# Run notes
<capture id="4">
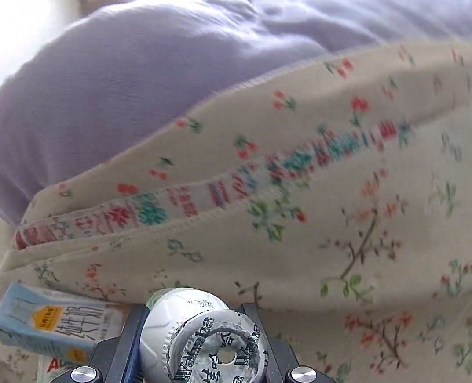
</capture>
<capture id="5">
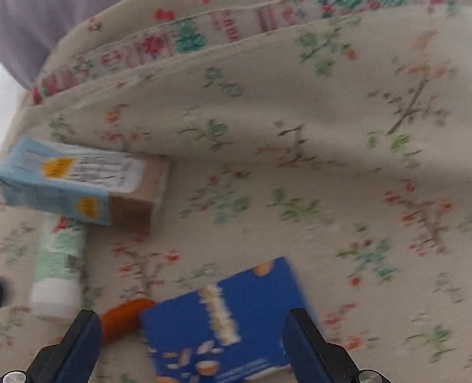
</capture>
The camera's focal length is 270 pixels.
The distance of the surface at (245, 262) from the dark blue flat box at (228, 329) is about 5.5 centimetres.
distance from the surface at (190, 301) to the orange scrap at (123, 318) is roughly 5.3 centimetres
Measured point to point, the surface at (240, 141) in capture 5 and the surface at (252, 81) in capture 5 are 3.9 centimetres apart.
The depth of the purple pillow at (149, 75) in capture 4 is 18.3 centimetres.
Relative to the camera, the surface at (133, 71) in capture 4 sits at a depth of 18.2 centimetres.
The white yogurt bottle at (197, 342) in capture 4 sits 7.1 centimetres from the camera.
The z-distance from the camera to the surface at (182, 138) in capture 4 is 17.3 centimetres.
